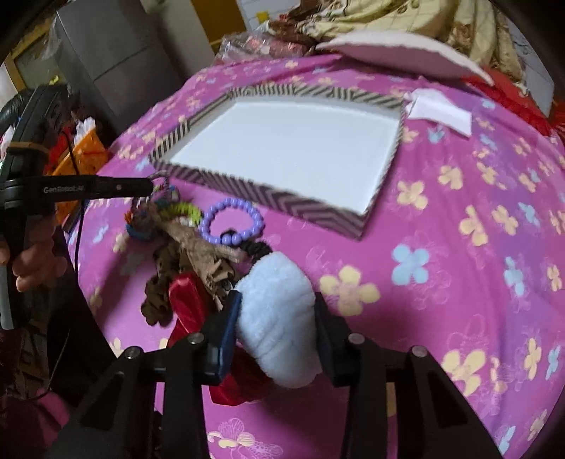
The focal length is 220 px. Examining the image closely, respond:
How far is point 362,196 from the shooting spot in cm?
19.2

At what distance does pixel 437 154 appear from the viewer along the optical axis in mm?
195

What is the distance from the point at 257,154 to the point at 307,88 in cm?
15.6

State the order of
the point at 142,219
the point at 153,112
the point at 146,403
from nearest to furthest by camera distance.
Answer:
the point at 146,403, the point at 142,219, the point at 153,112

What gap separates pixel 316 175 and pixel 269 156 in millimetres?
73

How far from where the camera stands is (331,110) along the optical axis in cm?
28.5

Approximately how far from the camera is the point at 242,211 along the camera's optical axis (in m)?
0.221

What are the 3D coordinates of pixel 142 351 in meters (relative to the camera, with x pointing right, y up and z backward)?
(-0.052, -0.044, -0.067)

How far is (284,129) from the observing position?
0.282m

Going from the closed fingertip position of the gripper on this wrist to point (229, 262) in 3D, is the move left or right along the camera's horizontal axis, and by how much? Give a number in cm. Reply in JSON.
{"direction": "left", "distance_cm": 3.3}

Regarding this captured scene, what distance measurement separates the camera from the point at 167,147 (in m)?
0.308

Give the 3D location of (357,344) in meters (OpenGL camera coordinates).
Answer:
(0.033, -0.040, -0.072)

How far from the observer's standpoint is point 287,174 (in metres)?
0.230

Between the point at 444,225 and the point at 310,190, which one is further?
the point at 310,190

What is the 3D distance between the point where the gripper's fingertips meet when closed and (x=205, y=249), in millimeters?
72

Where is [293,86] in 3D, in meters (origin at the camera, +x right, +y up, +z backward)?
(0.034, 0.259, -0.294)

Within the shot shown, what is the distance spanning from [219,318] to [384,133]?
0.283 metres

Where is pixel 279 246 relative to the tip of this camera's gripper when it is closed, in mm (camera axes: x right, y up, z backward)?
(5, 32, -59)

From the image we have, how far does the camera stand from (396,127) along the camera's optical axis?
0.765 ft

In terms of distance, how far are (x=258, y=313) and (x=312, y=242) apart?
97 millimetres

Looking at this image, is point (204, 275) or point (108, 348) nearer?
point (204, 275)

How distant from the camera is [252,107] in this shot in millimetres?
350

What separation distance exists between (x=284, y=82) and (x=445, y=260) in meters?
0.489

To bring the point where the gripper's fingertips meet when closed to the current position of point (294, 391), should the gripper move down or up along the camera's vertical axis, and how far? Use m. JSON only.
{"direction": "down", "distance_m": 0.069}

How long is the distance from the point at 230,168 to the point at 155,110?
61.5cm

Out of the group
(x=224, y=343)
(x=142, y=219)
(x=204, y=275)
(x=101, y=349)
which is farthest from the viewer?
(x=142, y=219)

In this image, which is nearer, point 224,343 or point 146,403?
point 146,403
